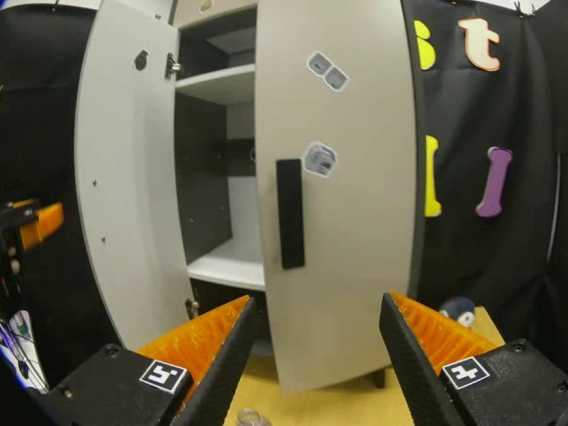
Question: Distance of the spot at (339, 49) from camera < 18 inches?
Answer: yes

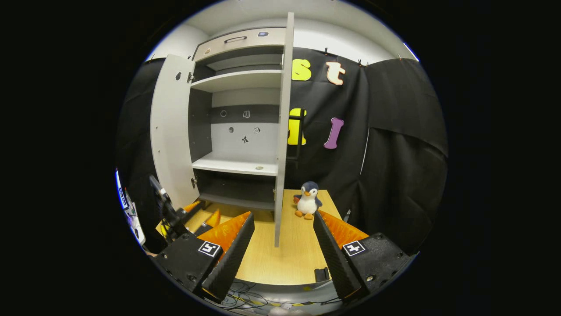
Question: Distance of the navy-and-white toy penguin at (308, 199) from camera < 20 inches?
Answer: no

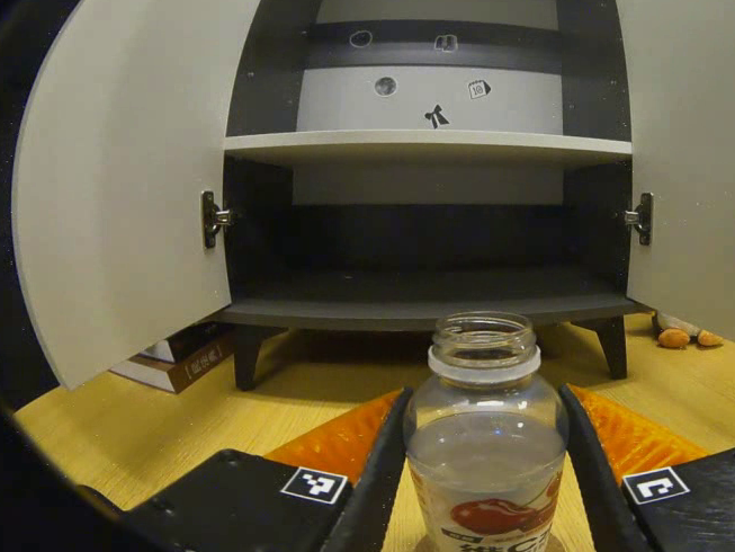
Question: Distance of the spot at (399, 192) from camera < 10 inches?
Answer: no

